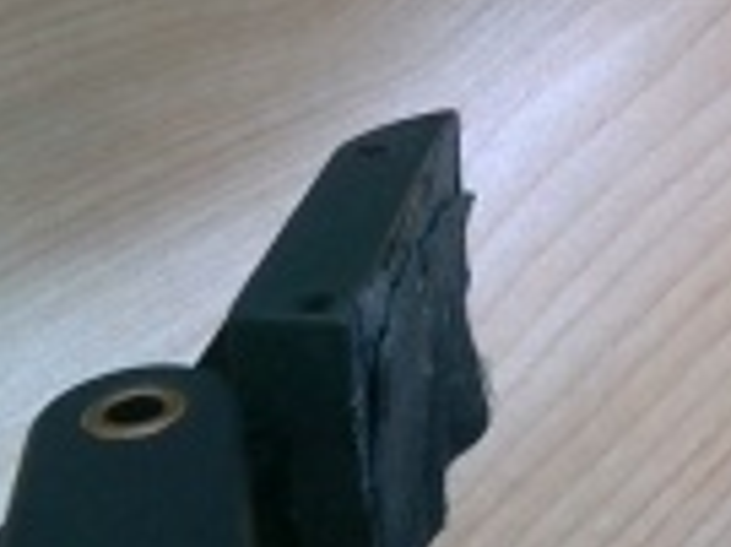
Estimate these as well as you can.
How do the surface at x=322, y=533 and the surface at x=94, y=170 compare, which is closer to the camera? surface at x=322, y=533
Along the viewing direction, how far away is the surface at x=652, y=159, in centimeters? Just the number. 21.1
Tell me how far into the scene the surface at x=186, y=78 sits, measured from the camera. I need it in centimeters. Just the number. 19.8
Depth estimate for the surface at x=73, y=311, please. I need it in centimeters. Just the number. 18.2
